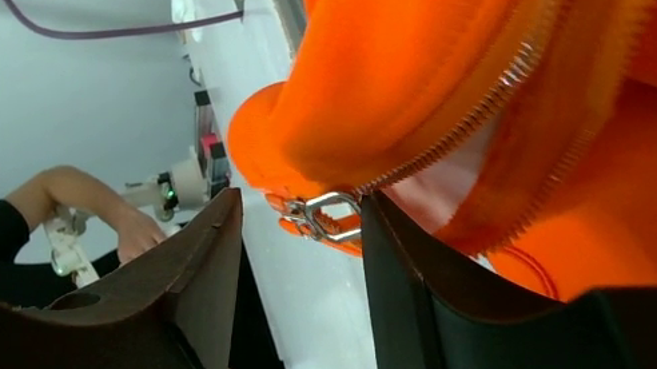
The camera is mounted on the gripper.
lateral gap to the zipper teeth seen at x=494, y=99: 3.8 cm to the right
